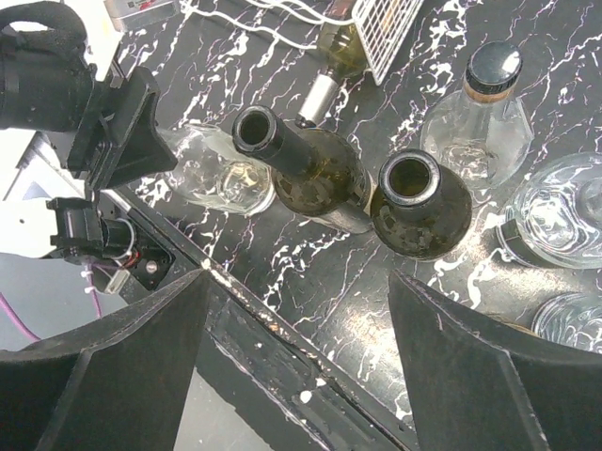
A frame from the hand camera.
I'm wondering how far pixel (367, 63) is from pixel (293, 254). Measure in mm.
around 262 mm
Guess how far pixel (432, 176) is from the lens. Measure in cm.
around 17.3 cm
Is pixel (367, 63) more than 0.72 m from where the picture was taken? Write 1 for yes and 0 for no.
0
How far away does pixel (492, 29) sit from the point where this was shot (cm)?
around 44.6 cm
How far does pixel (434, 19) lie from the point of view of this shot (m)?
around 0.472 m
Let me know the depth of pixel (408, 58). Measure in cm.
around 47.8 cm
